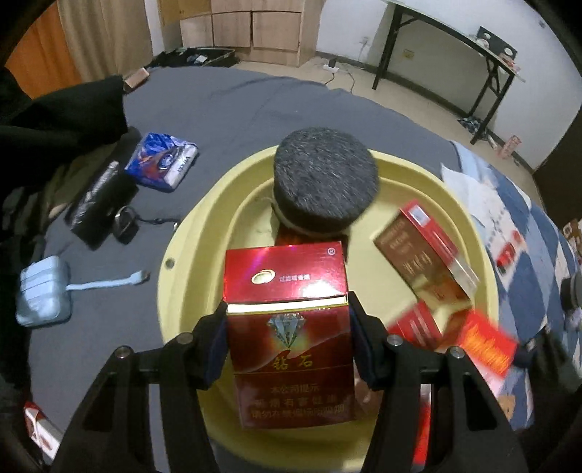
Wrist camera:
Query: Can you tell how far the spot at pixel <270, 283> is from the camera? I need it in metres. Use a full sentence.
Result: Along the camera's viewing axis, the spot at pixel <270, 283> is 0.107 metres out.
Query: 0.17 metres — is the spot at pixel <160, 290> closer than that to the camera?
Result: yep
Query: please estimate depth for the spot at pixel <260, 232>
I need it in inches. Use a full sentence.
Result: The distance between the lens and the spot at pixel <260, 232> is 6.9 inches.
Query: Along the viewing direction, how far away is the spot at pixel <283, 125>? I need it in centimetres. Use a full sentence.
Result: The spot at pixel <283, 125> sits 22.4 centimetres from the camera.
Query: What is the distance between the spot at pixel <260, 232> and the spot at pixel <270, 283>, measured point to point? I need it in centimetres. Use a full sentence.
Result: The actual distance between the spot at pixel <260, 232> and the spot at pixel <270, 283> is close to 7.4 centimetres.
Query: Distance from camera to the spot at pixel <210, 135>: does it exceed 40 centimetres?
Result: nope
